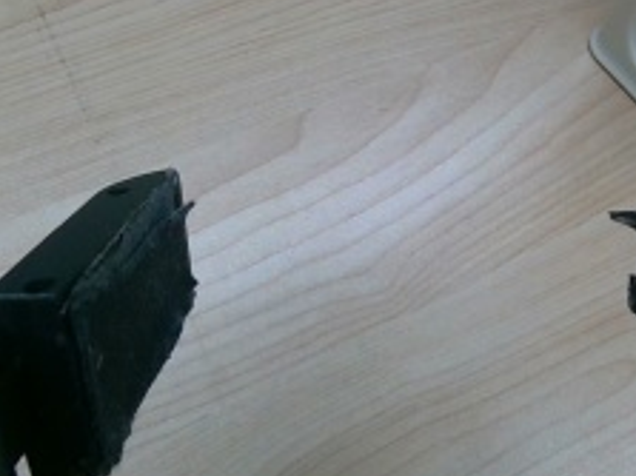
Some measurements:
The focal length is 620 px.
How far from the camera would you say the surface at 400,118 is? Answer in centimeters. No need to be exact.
23
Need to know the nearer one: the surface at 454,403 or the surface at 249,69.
surface at 454,403
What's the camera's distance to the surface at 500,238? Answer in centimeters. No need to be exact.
20
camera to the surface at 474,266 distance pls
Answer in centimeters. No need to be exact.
20
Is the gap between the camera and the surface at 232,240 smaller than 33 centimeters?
Yes.
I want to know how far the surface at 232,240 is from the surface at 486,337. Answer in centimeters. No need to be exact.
9
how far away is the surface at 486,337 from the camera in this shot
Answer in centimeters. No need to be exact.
19
